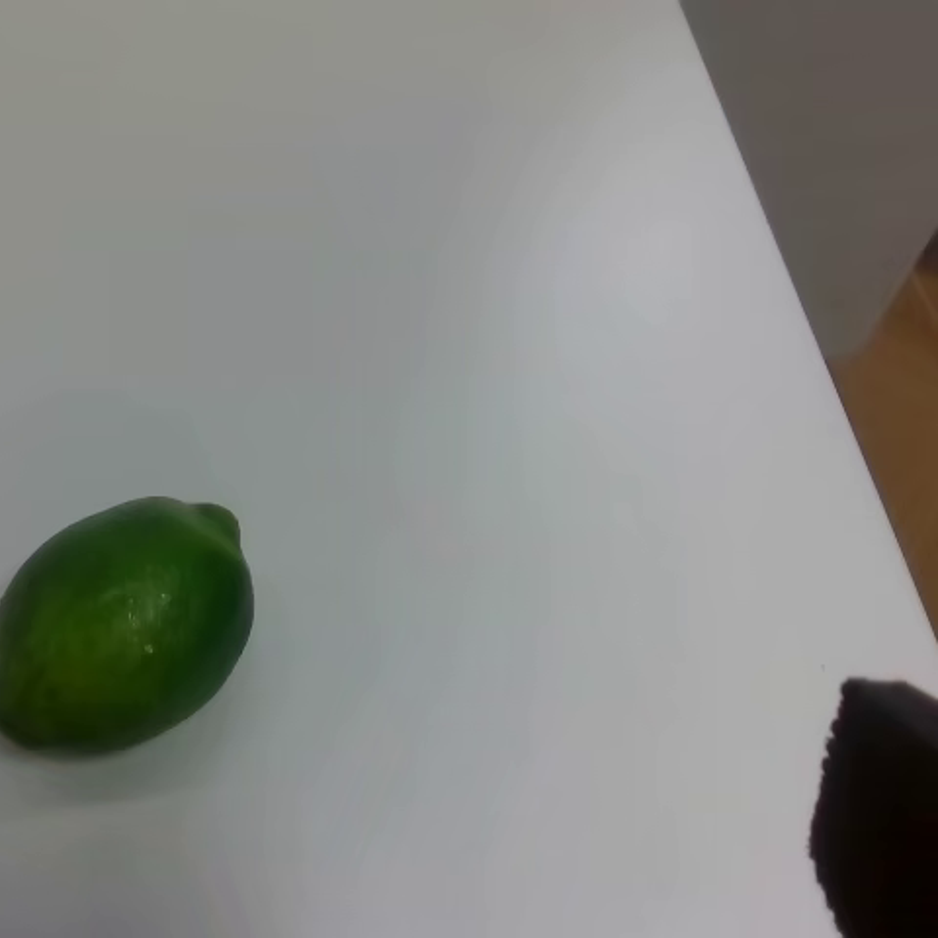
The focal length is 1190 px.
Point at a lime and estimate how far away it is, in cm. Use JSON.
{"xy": [122, 622], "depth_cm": 33.5}
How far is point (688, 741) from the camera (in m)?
0.382
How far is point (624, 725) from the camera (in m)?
0.384
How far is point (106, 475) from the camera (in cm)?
43.4
